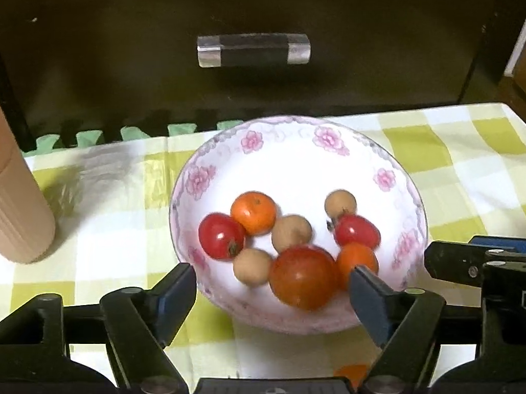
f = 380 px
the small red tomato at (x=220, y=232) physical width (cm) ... 3
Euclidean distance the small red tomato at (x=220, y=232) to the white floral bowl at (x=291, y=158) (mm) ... 106
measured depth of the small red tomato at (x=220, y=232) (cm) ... 24
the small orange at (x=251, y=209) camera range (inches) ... 10
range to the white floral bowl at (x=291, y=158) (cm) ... 32
